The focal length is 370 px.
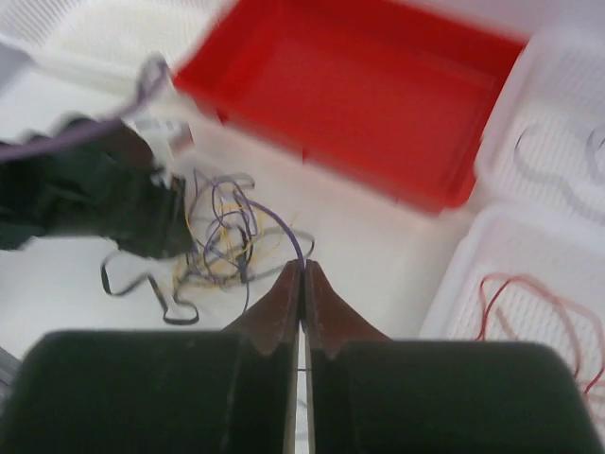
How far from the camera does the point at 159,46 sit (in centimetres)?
69.3

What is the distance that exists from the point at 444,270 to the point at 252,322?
0.47m

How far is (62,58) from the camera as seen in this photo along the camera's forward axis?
659 mm

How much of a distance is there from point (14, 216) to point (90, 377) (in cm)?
31.2

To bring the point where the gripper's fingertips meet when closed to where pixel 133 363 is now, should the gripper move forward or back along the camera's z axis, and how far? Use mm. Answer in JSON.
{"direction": "back", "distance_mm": 118}

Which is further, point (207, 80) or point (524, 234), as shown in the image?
point (207, 80)

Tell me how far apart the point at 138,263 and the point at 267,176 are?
0.755 feet

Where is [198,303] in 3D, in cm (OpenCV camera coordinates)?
(-14.6, 10.8, 49.6)

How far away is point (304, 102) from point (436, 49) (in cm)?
23.0

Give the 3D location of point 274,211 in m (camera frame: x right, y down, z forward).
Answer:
(-0.046, -0.019, 0.552)

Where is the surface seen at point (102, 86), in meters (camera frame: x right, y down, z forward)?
(-0.327, -0.220, 0.588)

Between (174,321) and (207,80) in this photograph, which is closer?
(174,321)

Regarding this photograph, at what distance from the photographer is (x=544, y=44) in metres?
0.53

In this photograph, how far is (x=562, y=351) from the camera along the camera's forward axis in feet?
1.46

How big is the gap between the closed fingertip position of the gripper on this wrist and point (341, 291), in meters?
0.36

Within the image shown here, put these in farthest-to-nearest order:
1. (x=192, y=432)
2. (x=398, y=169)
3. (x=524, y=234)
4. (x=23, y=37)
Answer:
(x=23, y=37) → (x=398, y=169) → (x=524, y=234) → (x=192, y=432)

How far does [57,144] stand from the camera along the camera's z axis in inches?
11.37

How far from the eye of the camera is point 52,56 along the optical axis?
0.66m

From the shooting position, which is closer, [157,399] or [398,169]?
[157,399]

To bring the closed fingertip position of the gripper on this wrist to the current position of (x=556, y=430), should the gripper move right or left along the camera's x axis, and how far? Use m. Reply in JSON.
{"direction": "right", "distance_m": 0.021}

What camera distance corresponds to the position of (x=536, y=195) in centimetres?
54.5

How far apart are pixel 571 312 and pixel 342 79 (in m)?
0.49

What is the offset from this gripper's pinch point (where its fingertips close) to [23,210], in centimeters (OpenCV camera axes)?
(-21.3, -2.7, 12.5)

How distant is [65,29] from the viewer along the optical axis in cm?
69.9

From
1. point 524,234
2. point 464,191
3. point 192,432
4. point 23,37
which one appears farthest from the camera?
point 23,37

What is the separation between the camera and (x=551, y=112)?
0.57 metres

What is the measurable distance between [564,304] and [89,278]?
63.7 centimetres
